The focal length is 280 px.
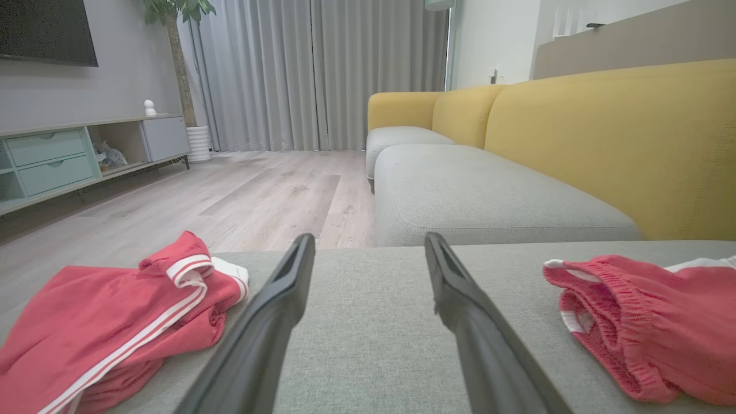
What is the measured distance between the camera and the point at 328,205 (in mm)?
1698

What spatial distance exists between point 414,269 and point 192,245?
0.24 m

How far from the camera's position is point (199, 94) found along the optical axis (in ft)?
10.98

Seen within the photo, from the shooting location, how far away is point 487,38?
7.146 ft

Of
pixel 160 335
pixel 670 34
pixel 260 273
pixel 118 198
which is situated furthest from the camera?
pixel 118 198

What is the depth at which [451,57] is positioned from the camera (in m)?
3.12

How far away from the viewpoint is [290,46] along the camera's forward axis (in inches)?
127.13

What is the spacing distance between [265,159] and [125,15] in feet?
5.36

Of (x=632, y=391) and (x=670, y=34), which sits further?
(x=670, y=34)

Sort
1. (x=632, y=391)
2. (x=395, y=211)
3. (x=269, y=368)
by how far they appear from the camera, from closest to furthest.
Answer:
(x=269, y=368), (x=632, y=391), (x=395, y=211)

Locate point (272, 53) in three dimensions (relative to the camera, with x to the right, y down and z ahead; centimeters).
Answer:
(-111.0, -194.4, 324.9)

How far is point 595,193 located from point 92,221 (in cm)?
228.4

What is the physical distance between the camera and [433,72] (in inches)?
132.37

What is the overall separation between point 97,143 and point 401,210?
246.2 centimetres

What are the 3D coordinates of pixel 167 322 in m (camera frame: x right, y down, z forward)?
(-0.165, 0.086, 0.227)

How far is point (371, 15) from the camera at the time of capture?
3.13m

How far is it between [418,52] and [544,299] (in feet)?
11.98

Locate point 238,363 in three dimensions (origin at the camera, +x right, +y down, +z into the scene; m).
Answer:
(-0.026, 0.029, 0.056)

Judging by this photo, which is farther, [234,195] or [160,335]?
[234,195]

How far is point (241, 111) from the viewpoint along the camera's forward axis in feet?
11.37

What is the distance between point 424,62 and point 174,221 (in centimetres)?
312.9

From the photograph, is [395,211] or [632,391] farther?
[395,211]

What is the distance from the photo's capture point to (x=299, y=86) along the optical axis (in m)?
3.38
